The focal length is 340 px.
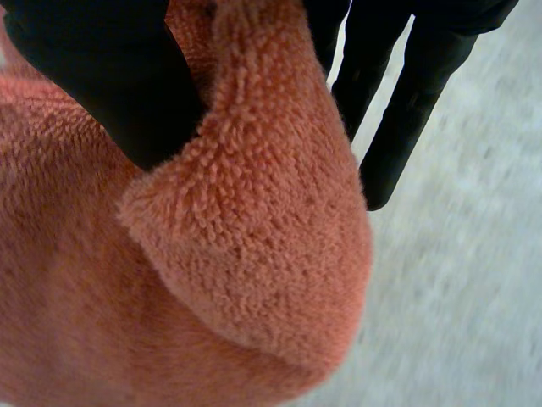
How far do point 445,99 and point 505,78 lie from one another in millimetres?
160

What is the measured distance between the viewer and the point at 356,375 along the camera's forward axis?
45.6 cm

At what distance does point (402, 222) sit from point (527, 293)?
0.745ft

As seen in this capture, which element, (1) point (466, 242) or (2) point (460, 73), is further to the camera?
(2) point (460, 73)

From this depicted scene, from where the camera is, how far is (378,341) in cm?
47.5

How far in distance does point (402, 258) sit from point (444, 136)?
259mm

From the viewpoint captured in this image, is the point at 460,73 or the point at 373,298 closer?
the point at 373,298

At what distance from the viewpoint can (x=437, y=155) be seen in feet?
1.97

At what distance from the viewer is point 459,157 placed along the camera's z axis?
60.7cm

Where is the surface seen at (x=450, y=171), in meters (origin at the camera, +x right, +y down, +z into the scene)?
(0.325, -0.052, 0.593)

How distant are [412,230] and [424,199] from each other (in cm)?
6.4

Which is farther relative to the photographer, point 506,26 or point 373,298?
point 506,26

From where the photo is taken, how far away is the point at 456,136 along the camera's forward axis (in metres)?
0.62

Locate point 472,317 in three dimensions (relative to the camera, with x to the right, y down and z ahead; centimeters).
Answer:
(31.3, 17.8, 50.5)

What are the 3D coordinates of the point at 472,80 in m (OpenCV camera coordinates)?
(0.417, -0.247, 0.676)

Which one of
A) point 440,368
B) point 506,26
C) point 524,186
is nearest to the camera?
point 440,368

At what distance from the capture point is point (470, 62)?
0.69 m

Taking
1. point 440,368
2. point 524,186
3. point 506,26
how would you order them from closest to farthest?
point 440,368, point 524,186, point 506,26

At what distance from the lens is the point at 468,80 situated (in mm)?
674

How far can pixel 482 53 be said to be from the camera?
70.5cm

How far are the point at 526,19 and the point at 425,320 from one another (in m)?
0.74

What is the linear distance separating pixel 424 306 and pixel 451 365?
0.285ft

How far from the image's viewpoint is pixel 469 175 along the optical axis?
0.60 m
